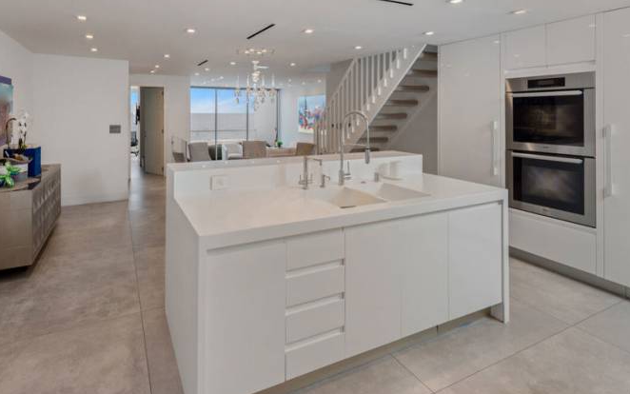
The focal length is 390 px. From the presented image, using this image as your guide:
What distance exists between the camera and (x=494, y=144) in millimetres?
4037

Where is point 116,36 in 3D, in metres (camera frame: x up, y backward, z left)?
(1.82, -4.29, 2.25)

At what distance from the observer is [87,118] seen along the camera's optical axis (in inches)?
234

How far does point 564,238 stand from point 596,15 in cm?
185

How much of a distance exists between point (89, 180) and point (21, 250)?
316cm

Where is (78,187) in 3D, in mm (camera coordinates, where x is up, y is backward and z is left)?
(159, -6037, 3735)

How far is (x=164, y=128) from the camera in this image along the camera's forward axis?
29.1 ft

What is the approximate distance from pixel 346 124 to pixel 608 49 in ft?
12.6

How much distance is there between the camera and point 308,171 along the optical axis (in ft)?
8.93

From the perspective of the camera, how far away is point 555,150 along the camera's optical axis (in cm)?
357

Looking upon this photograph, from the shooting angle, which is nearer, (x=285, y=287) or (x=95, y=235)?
(x=285, y=287)

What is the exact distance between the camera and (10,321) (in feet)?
8.49

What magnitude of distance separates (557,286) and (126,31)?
4806 millimetres

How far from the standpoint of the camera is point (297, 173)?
2.69 m

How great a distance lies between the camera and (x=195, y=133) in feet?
41.8

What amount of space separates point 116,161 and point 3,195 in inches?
127

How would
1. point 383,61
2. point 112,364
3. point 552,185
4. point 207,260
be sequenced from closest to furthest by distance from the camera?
1. point 207,260
2. point 112,364
3. point 552,185
4. point 383,61

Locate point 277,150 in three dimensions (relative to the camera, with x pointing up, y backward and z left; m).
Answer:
(1.10, -9.24, 0.90)

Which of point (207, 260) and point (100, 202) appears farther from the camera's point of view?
point (100, 202)

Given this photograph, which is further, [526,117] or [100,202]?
[100,202]

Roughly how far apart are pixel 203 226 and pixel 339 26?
2975 millimetres

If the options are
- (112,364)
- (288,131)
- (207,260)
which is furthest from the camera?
(288,131)

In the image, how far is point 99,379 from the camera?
80.2 inches
